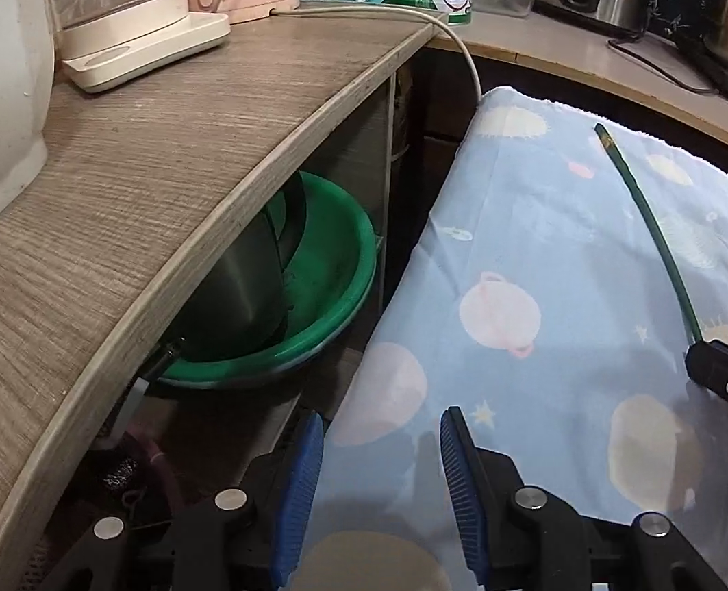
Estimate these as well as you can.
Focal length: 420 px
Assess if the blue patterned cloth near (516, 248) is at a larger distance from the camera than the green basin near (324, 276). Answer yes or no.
no
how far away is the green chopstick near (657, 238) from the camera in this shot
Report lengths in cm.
about 20.6 cm
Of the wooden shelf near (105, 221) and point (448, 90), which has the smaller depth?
the wooden shelf near (105, 221)
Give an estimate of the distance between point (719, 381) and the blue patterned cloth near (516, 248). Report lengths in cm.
about 11.6 cm
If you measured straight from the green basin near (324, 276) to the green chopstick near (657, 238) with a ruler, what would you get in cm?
about 38.7 cm
